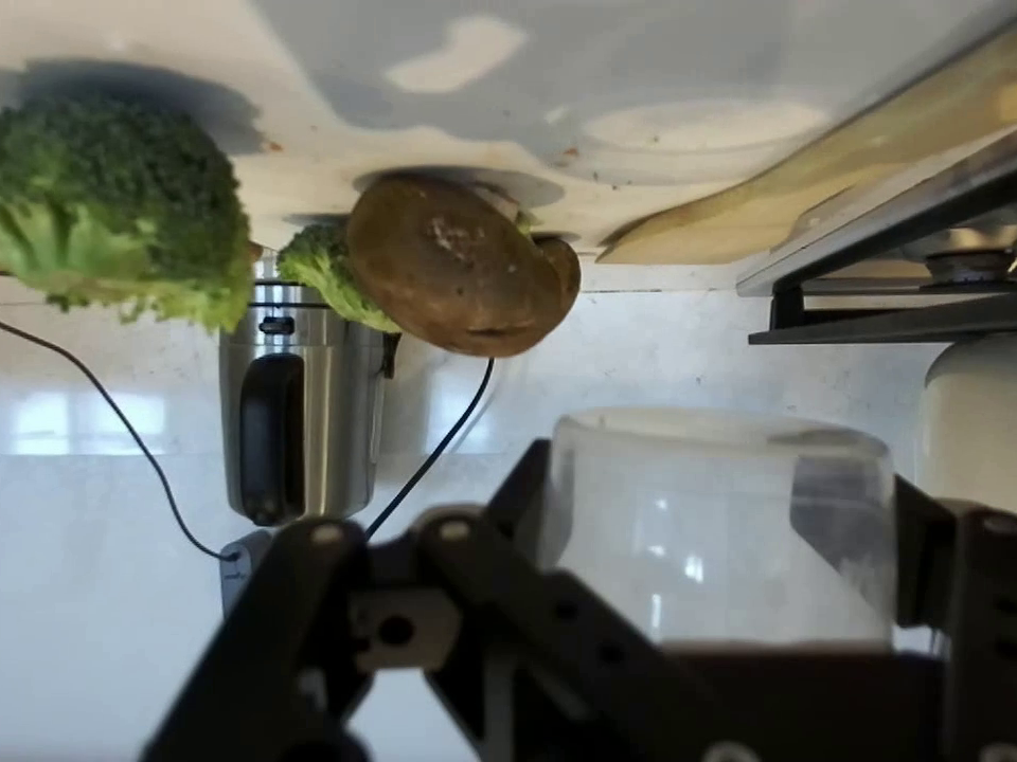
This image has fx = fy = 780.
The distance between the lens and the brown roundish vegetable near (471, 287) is 19cm.
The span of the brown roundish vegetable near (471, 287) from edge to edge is 4cm.
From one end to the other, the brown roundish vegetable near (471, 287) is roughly 6cm.
